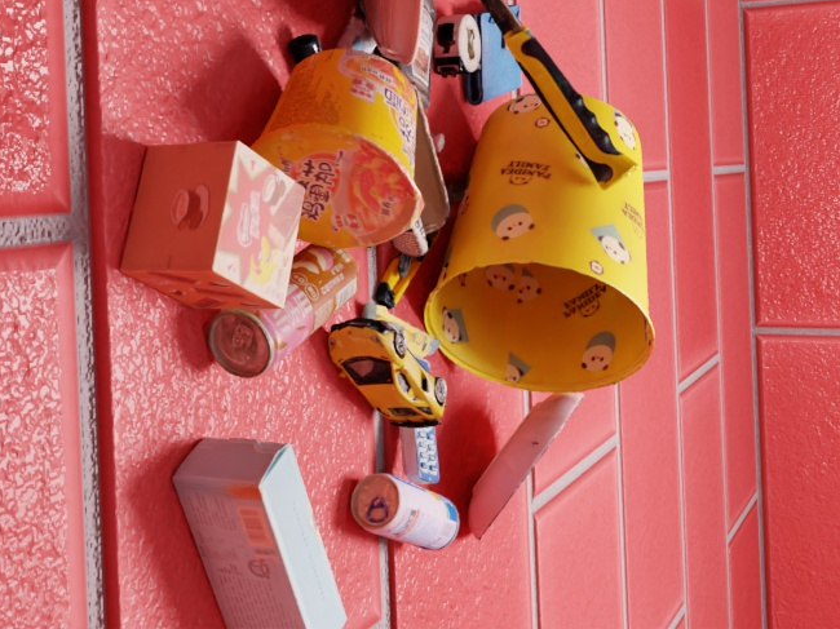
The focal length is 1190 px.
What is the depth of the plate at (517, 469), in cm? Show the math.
Edges: (575, 393), (471, 534)
True size across the line of sight ≈ 19.1 cm
Size in pixels = √((575 − 471)² + (534 − 393)²) = 175 px
Depth = focal length × true size ÷ size in pixels = 1190 × 19.1 ÷ 175 = 129.9 cm
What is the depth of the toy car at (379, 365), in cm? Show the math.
Edges: (328, 348), (438, 348)
True size across the line of sight ≈ 9.8 cm
Size in pixels = 438 − 328 = 110 px
Depth = focal length × true size ÷ size in pixels = 1190 × 9.8 ÷ 110 = 106.0 cm
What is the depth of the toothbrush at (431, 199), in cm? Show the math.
Edges: (430, 134), (404, 254)
True size across the line of sight ≈ 12.3 cm
Size in pixels = √((430 − 404)² + (254 − 134)²) = 123 px
Depth = focal length × true size ÷ size in pixels = 1190 × 12.3 ÷ 123 = 119.0 cm
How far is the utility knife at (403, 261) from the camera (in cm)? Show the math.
Edges: (461, 182), (385, 307)
True size across the line of sight ≈ 14.7 cm
Size in pixels = √((461 − 385)² + (307 − 182)²) = 146 px
Depth = focal length × true size ÷ size in pixels = 1190 × 14.7 ÷ 146 = 119.8 cm
